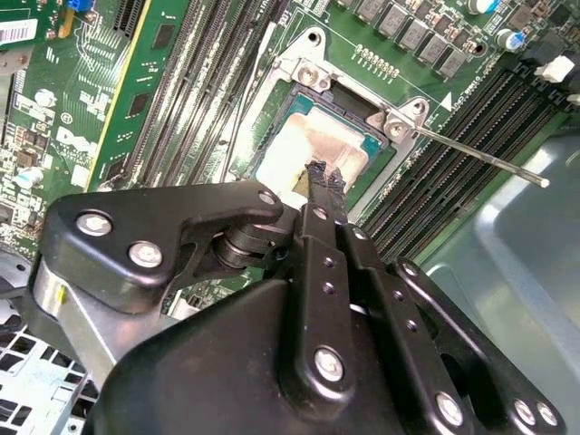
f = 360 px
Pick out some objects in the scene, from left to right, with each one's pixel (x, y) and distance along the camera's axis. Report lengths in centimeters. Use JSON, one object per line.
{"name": "perforated metal panel", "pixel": [43, 391], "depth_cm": 22.4}
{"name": "green motherboard", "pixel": [156, 76], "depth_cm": 14.8}
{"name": "white plastic connector", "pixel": [555, 71], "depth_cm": 13.6}

